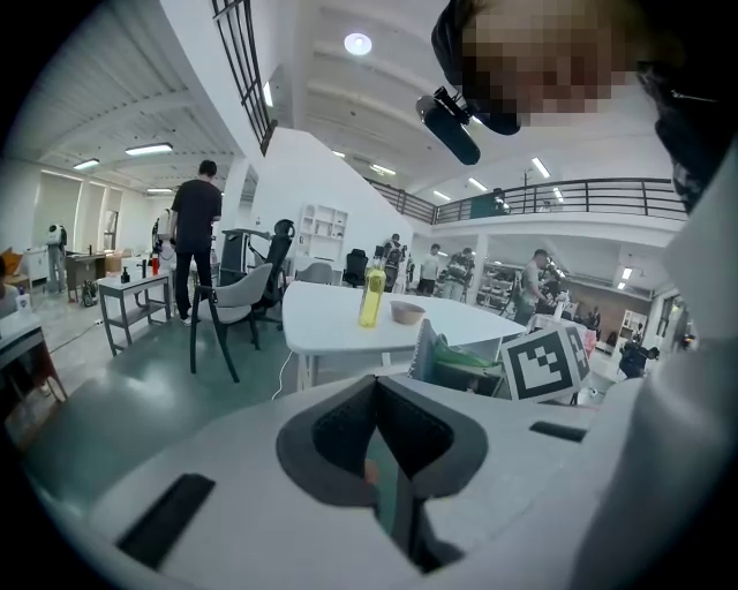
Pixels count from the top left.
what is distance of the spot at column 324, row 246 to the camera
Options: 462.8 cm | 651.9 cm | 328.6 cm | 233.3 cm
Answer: 328.6 cm
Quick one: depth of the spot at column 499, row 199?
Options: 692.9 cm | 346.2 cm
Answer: 346.2 cm
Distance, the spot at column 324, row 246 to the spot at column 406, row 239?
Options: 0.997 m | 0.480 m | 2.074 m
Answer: 2.074 m
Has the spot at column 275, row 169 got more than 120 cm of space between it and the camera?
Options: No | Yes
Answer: Yes
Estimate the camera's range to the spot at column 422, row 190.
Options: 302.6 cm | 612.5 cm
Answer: 612.5 cm
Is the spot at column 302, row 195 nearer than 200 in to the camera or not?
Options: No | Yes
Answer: Yes
